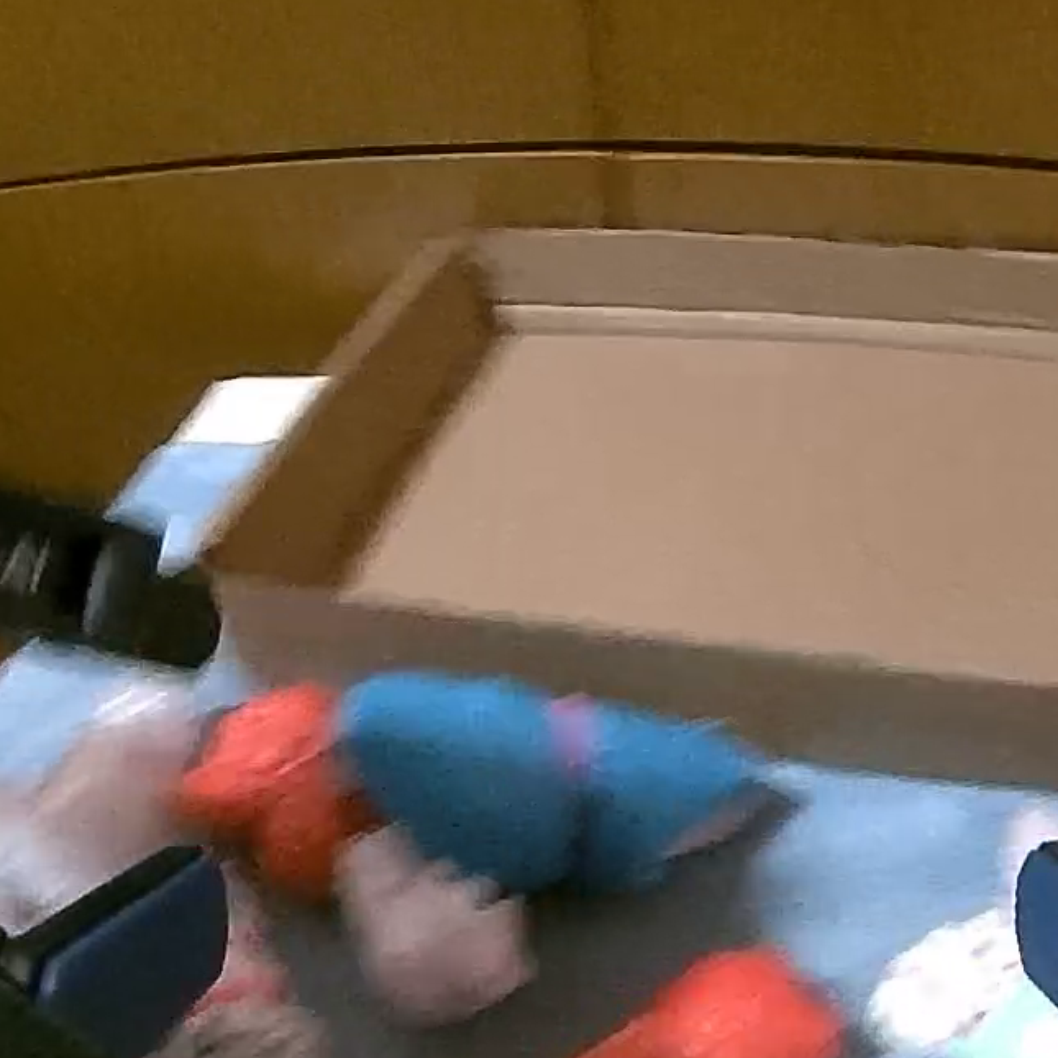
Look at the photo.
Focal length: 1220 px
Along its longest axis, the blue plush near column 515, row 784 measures 0.09m.
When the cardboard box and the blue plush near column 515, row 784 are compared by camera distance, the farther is the cardboard box.
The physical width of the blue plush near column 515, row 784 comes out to 0.05m.
